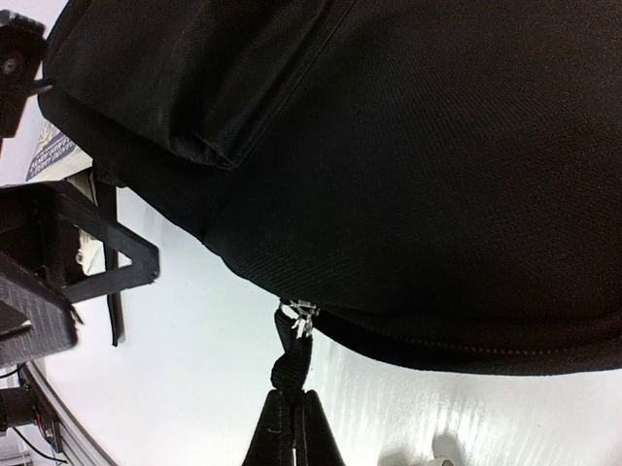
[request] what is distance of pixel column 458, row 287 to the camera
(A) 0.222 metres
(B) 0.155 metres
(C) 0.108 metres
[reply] C
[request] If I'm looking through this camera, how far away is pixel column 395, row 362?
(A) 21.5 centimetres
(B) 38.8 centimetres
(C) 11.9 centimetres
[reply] C
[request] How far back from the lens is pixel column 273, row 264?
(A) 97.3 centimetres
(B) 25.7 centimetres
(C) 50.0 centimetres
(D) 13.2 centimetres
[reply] D
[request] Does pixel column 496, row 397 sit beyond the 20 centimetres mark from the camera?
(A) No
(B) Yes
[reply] A
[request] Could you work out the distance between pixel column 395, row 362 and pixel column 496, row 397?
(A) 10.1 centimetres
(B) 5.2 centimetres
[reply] B
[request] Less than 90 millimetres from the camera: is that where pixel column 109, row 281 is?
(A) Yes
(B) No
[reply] B
